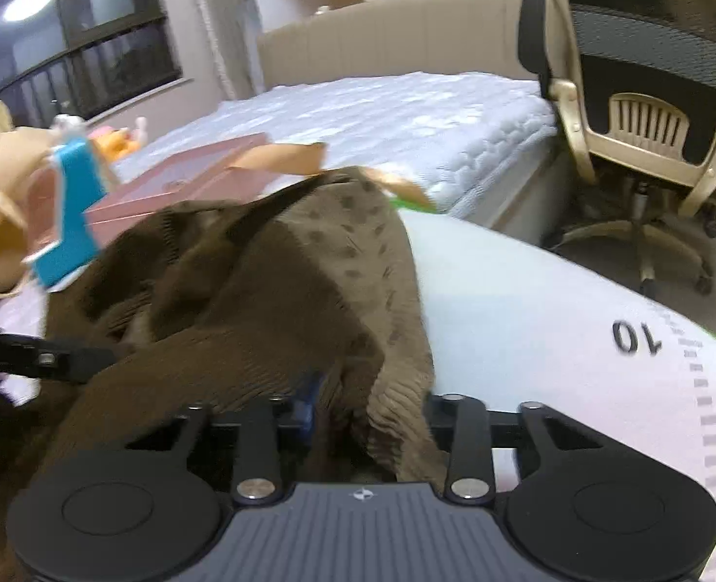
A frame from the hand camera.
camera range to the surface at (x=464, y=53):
974 mm
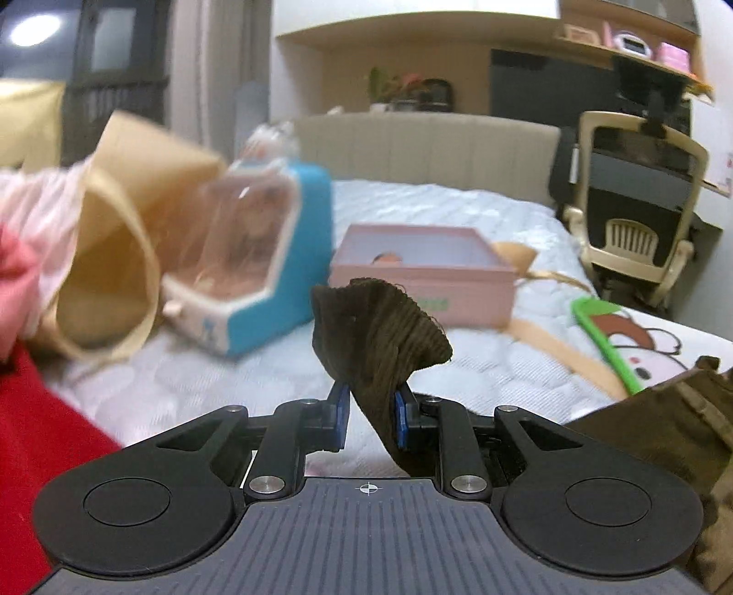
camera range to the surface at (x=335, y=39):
1507 mm
